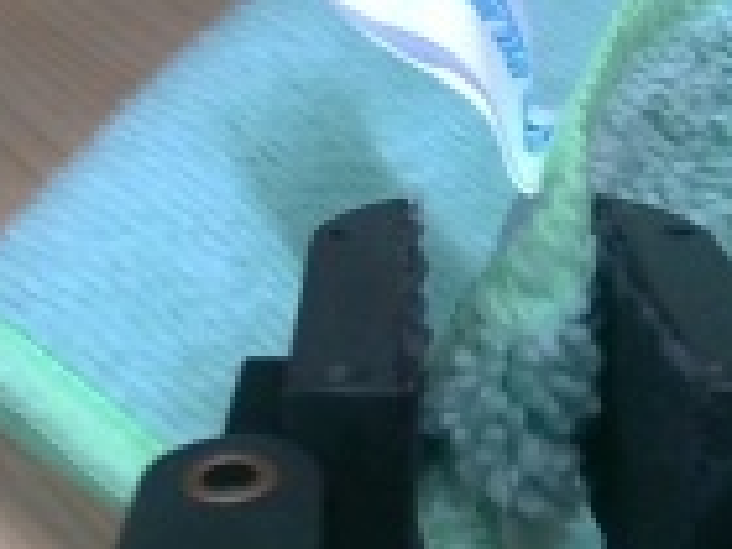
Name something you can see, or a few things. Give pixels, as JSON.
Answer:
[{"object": "white label", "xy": [452, 18]}]

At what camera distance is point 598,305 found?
9.4 centimetres

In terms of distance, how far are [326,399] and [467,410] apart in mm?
20

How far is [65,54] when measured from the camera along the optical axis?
0.633 feet

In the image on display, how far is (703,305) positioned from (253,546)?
0.126 ft

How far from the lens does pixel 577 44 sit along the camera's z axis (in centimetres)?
16.7

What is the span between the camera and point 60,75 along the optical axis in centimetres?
19.0

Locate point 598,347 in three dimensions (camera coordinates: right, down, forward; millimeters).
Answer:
(19, 6, 93)

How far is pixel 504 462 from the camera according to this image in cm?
9.1

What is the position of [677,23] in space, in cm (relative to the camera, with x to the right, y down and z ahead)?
(3.5, -2.8, 12.6)

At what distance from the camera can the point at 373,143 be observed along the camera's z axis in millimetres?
160

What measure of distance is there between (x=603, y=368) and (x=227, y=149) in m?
0.084

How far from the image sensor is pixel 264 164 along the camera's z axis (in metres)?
0.160

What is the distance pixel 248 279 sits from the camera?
14.7 centimetres
